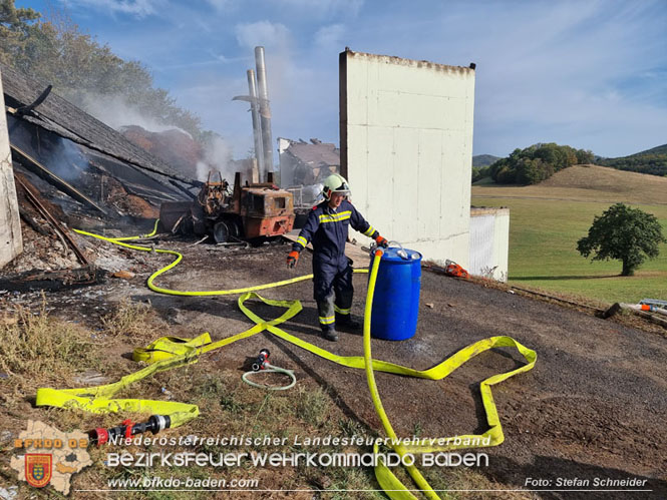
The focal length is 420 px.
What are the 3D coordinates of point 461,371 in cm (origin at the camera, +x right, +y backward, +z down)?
(129, -419, 122)

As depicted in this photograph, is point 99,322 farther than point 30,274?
No

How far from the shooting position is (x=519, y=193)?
2176 inches

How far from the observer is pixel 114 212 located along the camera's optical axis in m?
14.2

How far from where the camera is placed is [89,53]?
124 ft

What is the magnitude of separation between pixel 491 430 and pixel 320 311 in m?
2.17

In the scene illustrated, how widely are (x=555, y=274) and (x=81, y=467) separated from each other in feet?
75.7

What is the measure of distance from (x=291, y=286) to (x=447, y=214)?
918cm

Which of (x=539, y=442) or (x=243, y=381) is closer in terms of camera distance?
(x=539, y=442)

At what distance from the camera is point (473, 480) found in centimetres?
266

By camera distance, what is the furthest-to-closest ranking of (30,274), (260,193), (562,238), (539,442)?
(562,238) > (260,193) > (30,274) > (539,442)

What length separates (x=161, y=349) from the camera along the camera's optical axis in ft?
13.1

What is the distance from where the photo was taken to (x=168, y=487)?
238cm

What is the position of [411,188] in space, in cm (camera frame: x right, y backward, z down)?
(254, -1356, -199)

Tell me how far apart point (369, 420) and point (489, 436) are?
875mm

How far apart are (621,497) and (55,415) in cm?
373

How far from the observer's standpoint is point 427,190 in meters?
14.0

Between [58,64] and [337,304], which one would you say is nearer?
[337,304]

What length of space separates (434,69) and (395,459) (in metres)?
13.3

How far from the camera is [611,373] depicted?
4340 millimetres

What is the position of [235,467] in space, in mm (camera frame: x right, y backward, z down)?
(-616, -2615, 1364)

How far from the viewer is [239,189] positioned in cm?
972

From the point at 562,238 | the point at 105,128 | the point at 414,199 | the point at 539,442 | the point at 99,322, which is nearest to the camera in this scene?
the point at 539,442
